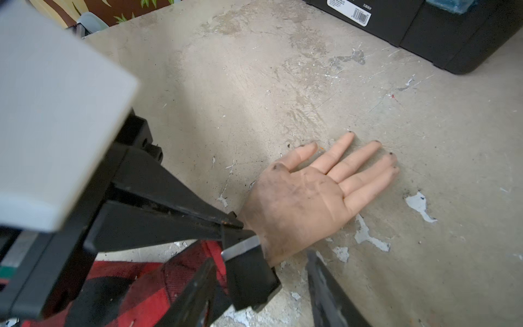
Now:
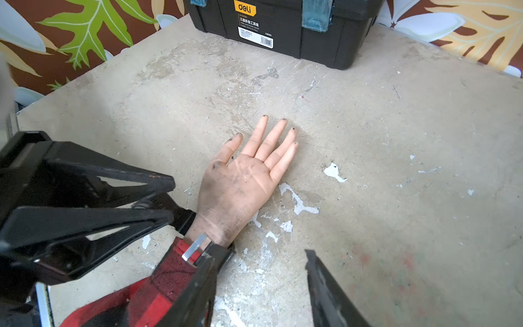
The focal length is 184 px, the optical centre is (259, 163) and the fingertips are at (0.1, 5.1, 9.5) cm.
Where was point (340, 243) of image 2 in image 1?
[411, 303]
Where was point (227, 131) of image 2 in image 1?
[287, 113]
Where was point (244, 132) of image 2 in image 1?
[309, 120]
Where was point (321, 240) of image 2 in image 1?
[385, 289]
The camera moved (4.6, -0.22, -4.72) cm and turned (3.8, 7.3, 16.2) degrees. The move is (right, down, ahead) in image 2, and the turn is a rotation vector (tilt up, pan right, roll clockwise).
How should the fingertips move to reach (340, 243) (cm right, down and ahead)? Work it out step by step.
In image 1: (411, 303)
Lens distortion: small
Without the rotation = (411, 303) rotated by (-3.8, -7.3, -16.2) degrees = (412, 264)
Parallax in x = 412 − 340 = 72 px
Pixels from centre = 412 − 259 = 153 px
Depth = (focal length × move right − pixels from centre × move ahead) / parallax = (184 × 4.6 − 153 × (-4.72)) / 72 = (846.4 − (-722.16)) / 72 = 1568.56 / 72 = 21.8 cm
Right of the camera ≈ 9.6 cm
Down from the camera ≈ 8.9 cm
From the fingertips = (right, down, depth) − fingertips = (9.6, 8.9, 21.8) − (0.1, 5.1, 9.5) = (9.5, 3.8, 12.3) cm
Between the fingers? no
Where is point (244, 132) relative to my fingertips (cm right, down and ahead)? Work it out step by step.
In image 1: (309, 120)
Lens distortion: small
Without the rotation = (309, 120) rotated by (-3.8, -7.3, -16.2) degrees = (273, 125)
Parallax in x = 273 − 244 = 29 px
Pixels from centre = 273 − 259 = 14 px
Depth = (focal length × move right − pixels from centre × move ahead) / parallax = (184 × 4.6 − 14 × (-4.72)) / 29 = (846.4 − (-66.08)) / 29 = 912.48 / 29 = 31.5 cm
Right of the camera ≈ -2.6 cm
Down from the camera ≈ -4.9 cm
From the fingertips = (right, down, depth) − fingertips = (-2.6, -4.9, 31.5) − (0.1, 5.1, 9.5) = (-2.7, -10.0, 22.0) cm
Between the fingers? no
